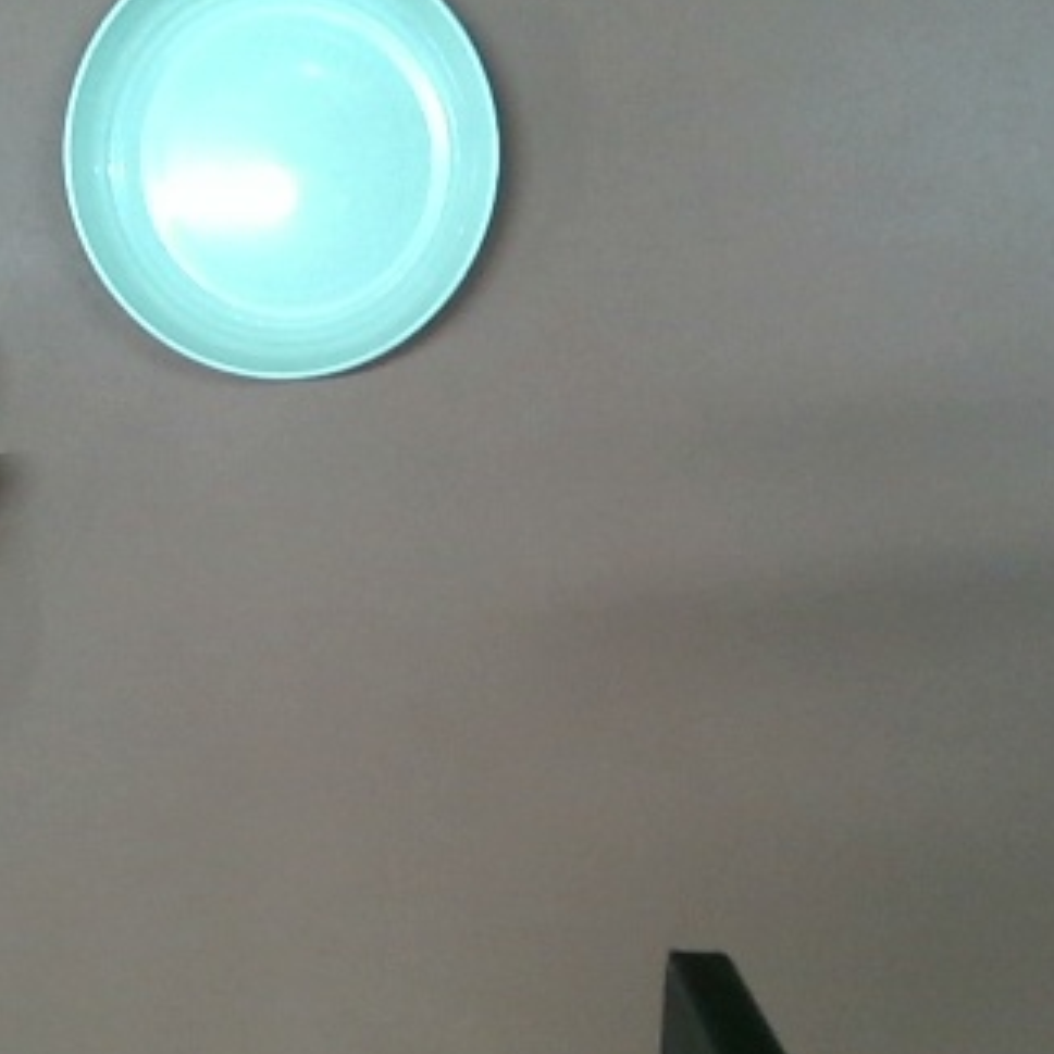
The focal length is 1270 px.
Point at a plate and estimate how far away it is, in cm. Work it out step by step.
Location: (279, 122)
Edges: (66, 151), (497, 151)
Span in pixels = 497 - 66 = 431 px
True span: about 19.7 cm
Distance from the camera = focal length * true span / span in pixels = 1270 * 19.7 / 431 = 58.0 cm
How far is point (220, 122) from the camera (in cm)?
58.8
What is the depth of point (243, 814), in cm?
66.2
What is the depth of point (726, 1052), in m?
0.124
